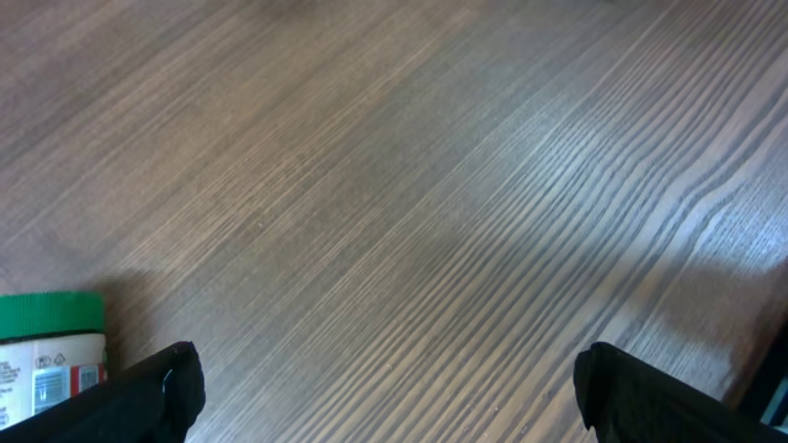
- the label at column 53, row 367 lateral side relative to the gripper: Left
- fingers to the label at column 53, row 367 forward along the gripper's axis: 8 cm
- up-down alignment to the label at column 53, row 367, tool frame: Down: 9 cm
